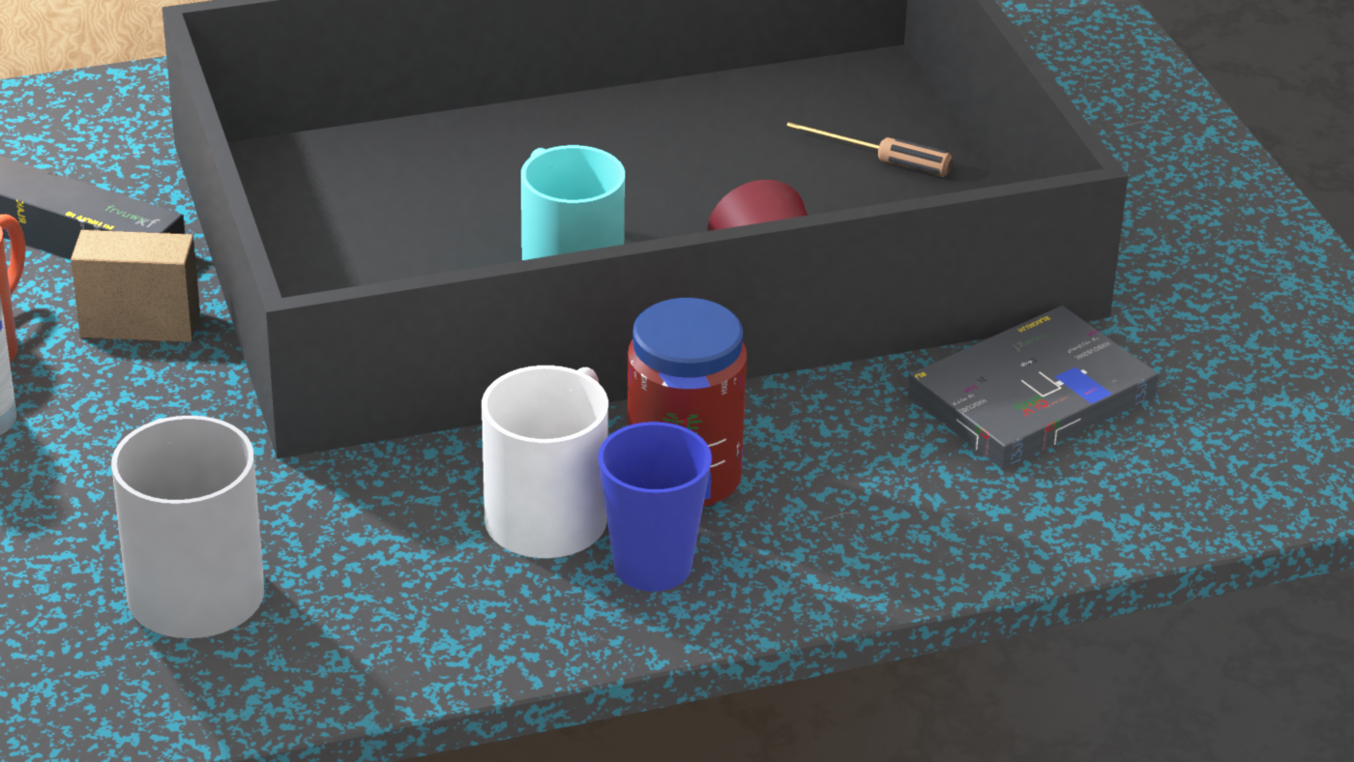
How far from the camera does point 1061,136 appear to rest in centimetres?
221.7

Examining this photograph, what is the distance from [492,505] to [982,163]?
1.868 ft

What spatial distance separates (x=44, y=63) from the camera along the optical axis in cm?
261.5

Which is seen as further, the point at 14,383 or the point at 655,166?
the point at 655,166

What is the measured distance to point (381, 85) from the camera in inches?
93.86

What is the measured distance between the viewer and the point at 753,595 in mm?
1970

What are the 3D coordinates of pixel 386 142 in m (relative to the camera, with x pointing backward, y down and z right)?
(-2.377, -0.182, -0.221)

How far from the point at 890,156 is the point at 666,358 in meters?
0.452

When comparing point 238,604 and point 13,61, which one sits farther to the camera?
point 13,61

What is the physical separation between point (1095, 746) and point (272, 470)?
46.16 inches

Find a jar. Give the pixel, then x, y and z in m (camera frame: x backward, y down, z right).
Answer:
[692,380], at (-1.971, 0.000, 0.010)

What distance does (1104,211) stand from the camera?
215.8 cm

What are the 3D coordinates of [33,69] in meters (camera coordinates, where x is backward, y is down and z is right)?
(-2.614, -0.261, -0.539)

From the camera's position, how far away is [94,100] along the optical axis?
2423 millimetres

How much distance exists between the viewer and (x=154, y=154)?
93.04 inches

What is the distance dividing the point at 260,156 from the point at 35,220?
0.194m

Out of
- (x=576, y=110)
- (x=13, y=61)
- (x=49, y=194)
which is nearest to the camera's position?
(x=49, y=194)

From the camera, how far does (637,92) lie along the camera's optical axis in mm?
2442

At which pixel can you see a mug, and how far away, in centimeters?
(571, 201), 215.2 centimeters
